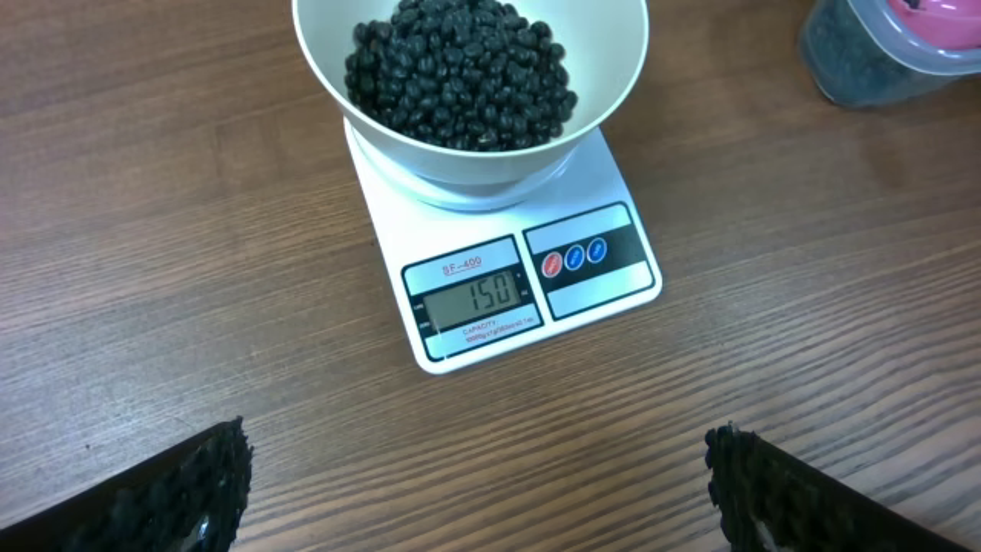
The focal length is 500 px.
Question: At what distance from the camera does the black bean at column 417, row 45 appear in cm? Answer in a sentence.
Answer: The distance from the camera to the black bean at column 417, row 45 comes out to 26.6 cm.

